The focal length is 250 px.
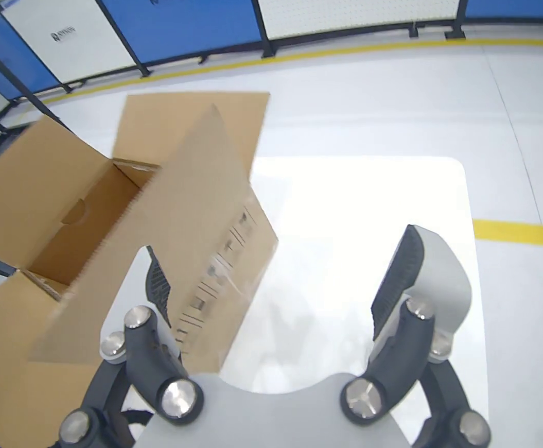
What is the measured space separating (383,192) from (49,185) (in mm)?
565

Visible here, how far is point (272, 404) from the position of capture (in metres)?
0.057

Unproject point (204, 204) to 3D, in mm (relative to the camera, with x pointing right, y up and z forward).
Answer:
(-68, 17, 251)

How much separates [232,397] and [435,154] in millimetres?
1472

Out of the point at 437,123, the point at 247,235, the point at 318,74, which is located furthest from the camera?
the point at 318,74

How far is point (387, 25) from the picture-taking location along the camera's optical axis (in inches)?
68.25

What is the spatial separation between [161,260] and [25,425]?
7.52 inches

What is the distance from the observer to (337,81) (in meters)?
1.723

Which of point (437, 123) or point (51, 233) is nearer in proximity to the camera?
point (51, 233)

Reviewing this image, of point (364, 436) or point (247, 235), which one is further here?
point (247, 235)

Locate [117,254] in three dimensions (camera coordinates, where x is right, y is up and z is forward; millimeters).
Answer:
(-111, -23, 183)

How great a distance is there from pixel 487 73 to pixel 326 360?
6.579ft

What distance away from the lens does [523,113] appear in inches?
46.14

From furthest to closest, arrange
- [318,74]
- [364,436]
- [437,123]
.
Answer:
[318,74] > [437,123] > [364,436]

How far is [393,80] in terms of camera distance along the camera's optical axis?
156.8 cm

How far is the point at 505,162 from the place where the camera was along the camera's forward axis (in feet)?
3.514

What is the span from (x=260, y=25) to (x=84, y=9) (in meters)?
1.716

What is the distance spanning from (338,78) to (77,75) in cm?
311.4

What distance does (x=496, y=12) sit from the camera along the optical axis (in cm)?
141.1

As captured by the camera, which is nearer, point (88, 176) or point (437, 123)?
point (88, 176)

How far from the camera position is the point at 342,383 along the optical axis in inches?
2.38

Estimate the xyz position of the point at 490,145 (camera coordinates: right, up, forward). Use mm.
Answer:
(1100, 387, 1137)

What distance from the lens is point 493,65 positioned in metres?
1.400
